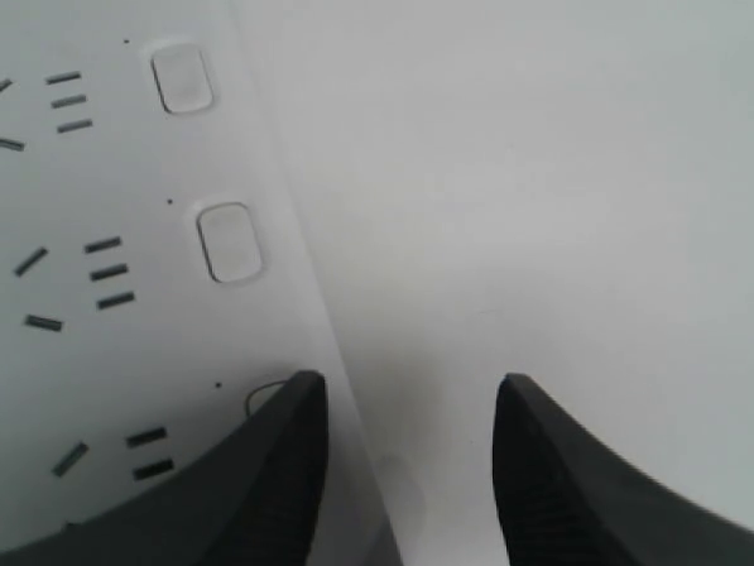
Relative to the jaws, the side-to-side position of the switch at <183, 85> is 5.3 cm left.
